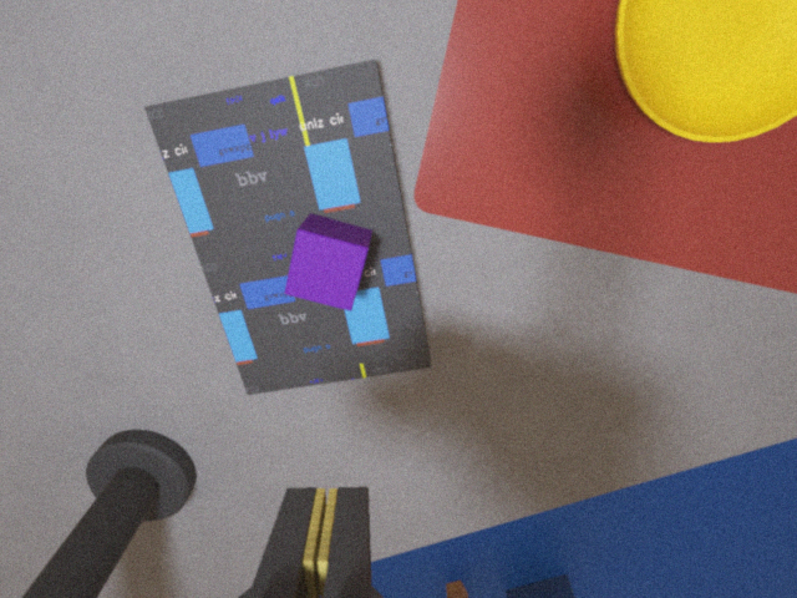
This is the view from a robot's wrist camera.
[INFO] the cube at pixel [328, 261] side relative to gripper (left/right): Left.
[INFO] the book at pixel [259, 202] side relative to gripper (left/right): Left.
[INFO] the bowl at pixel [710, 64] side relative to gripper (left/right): Right.
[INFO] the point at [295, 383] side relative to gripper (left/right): Left.
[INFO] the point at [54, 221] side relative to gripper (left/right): Left.
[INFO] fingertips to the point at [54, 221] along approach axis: 24.8 centimeters.
